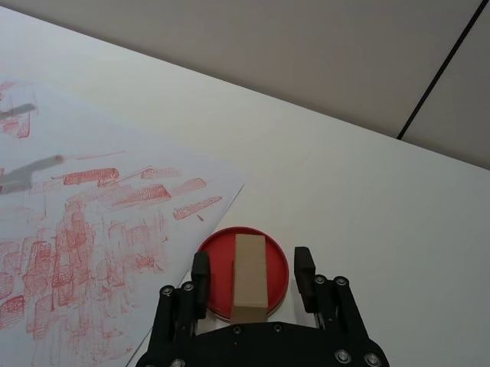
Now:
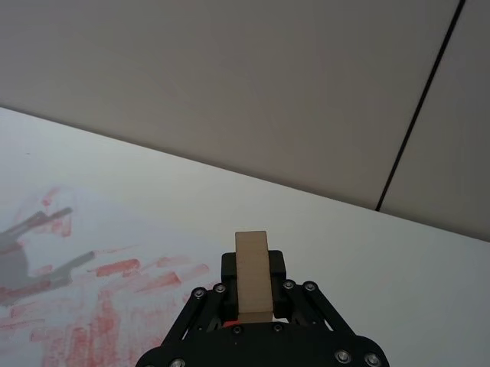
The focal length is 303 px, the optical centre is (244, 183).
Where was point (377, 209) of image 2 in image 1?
[400, 137]
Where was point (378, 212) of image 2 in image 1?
[402, 141]
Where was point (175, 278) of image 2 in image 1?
[164, 192]
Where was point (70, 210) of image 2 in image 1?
[30, 108]
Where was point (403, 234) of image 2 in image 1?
[428, 163]
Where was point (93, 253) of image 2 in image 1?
[58, 158]
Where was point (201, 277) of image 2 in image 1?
[196, 191]
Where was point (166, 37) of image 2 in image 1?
out of view
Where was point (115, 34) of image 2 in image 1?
out of view
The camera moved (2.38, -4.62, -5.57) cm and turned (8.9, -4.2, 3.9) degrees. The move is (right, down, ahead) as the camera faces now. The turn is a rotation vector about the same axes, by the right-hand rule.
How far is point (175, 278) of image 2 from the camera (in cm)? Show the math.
In image 1: (164, 192)
Lens distortion: small
Without the rotation = (164, 192) rotated by (-8.9, 4.2, -3.9) degrees = (189, 244)
Shift in y = 244 - 278 = -34 px
Pixels from centre = 244 - 183 = 61 px
Depth = (focal length * move down - pixels from centre * move ahead) / shift = (303 * (-4.62) - 61 * (-5.57)) / (-34) = (-1399.86 - (-339.77)) / (-34) = -1060.09 / (-34) = 31.2 cm
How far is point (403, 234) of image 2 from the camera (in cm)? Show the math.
In image 1: (428, 163)
Lens distortion: small
Without the rotation = (428, 163) rotated by (-8.9, 4.2, -3.9) degrees = (459, 196)
Shift in x = 459 - 403 = 56 px
Pixels from centre = 459 - 244 = 215 px
Depth = (focal length * move right - pixels from centre * move ahead) / shift = (303 * 2.38 - 215 * (-5.57)) / 56 = (721.14 - (-1197.55)) / 56 = 1918.69 / 56 = 34.3 cm
